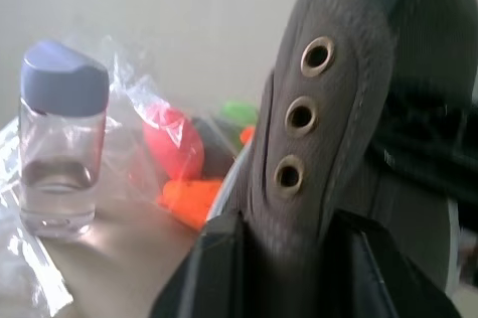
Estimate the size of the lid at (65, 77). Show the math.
True size: about 4.1 cm
Endpoints: (59, 115), (70, 50)
Apparent size = sqrt((70 - 59)^2 + (115 - 50)^2) = 66 px
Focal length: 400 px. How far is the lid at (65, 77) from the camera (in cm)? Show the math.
Distance = focal length * true size / apparent size = 400 * 4.1 / 66 = 24.8 cm
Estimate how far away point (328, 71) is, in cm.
6.7
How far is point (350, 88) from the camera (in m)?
0.07
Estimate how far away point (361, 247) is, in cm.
7.0
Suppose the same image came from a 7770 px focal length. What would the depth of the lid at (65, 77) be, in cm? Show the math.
Distance = focal length * true size / apparent size = 7770 * 4.1 / 66 = 482.7 cm
